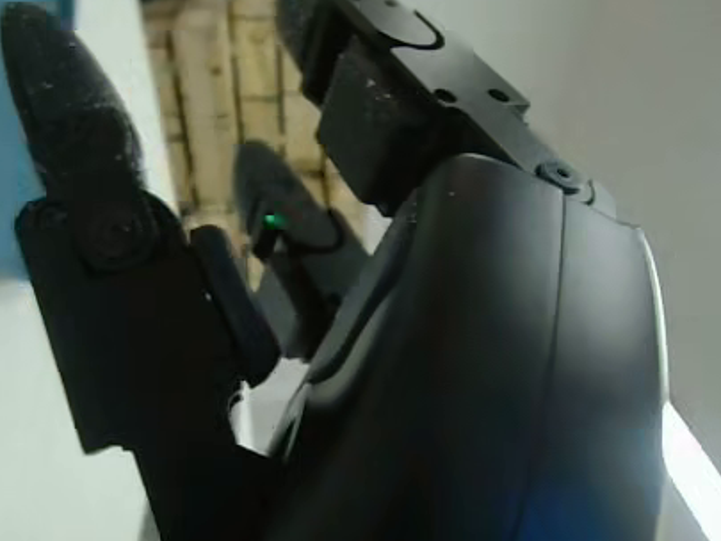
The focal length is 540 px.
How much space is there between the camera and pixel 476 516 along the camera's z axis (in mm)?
54

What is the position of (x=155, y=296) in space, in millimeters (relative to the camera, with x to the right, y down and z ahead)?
(-29, 4, 72)

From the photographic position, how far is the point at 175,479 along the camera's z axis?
0.07 meters

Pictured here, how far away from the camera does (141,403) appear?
6.8 centimetres

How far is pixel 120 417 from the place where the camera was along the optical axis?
0.220 feet

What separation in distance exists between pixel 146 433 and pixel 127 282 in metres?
0.02

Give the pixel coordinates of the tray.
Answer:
(13, 132)

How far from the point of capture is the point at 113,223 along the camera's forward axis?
0.234 feet

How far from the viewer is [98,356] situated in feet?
0.22

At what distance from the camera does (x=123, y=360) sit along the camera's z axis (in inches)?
2.70

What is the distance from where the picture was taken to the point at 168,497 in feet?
0.22

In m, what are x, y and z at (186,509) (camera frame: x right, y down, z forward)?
(-0.022, 0.031, 0.066)

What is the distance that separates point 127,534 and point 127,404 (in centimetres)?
40.4
